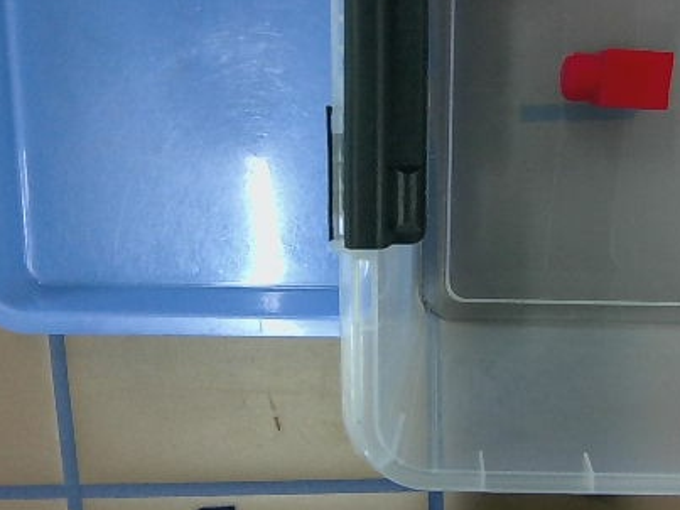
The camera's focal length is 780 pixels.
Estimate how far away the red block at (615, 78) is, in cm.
42.2
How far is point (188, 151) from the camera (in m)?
0.47
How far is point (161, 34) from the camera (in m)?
0.46
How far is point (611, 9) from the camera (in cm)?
45.6
